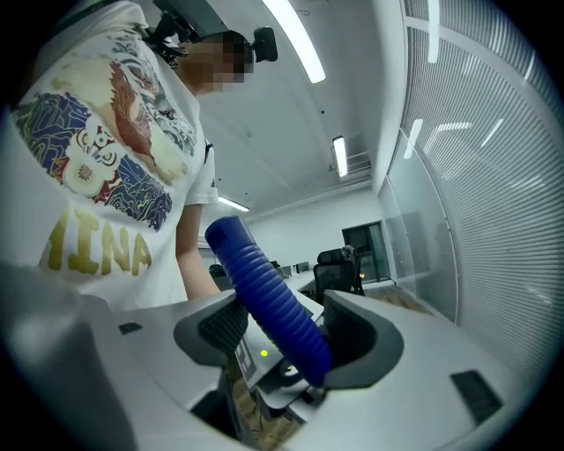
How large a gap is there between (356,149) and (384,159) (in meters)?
1.332

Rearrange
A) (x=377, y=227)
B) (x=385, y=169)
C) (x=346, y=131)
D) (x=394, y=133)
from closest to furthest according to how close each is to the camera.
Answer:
(x=394, y=133) < (x=385, y=169) < (x=346, y=131) < (x=377, y=227)

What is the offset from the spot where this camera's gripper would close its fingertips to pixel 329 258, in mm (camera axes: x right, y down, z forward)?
(555, 373, 1457)

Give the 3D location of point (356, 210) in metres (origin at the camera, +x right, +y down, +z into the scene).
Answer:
(2.167, -0.426, 3.712)

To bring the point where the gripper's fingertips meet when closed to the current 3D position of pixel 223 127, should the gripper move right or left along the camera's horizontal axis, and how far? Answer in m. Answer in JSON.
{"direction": "left", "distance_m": 1.204}

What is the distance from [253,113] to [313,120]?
1.202 meters

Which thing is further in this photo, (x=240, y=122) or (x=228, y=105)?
(x=240, y=122)

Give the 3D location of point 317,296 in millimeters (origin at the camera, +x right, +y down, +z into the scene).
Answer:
(414, 912, 1524)

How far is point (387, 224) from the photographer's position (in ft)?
9.607

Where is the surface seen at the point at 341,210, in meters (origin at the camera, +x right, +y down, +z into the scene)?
(1.758, -0.409, 3.913)

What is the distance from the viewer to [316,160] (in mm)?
3391

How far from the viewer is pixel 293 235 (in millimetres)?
4485

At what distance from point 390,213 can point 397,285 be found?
192.9 cm

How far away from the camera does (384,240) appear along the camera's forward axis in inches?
132.12

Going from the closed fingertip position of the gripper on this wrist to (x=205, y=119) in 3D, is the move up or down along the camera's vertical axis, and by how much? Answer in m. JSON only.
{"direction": "up", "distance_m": 2.011}

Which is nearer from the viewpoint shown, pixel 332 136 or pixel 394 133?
pixel 394 133

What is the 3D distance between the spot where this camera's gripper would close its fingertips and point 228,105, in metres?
2.888

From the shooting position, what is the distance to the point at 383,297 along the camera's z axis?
2.271 meters

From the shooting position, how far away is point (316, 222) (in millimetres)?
4210

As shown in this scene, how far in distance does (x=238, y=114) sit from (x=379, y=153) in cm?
281.6

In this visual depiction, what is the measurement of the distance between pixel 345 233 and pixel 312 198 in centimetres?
153.4

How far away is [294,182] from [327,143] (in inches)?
65.36

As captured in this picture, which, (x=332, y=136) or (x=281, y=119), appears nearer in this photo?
(x=281, y=119)

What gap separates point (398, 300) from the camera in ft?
6.114

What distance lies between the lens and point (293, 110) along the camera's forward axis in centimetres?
207.4

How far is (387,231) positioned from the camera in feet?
9.960

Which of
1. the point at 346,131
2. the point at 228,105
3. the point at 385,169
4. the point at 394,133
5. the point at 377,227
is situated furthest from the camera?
the point at 377,227
